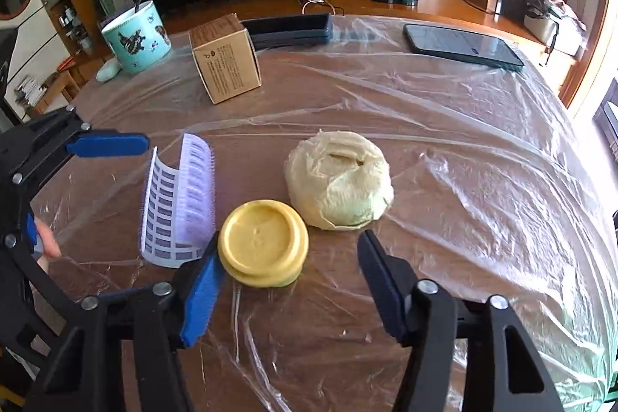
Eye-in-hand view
estimated depth of the black tablet located at (463, 47): 0.214 m.
the dark tray located at (290, 29) distance from lens: 0.241 m.
the crumpled pale-yellow bag located at (340, 180) width: 0.052 m.
shallower of the yellow cup lid located at (263, 242) and the wooden-print box located at (227, 59): The yellow cup lid.
camera proximity the crumpled pale-yellow bag located at (340, 180) vs the teal mug located at (137, 34): The crumpled pale-yellow bag.
the yellow cup lid located at (263, 242) est. width: 0.036 m.
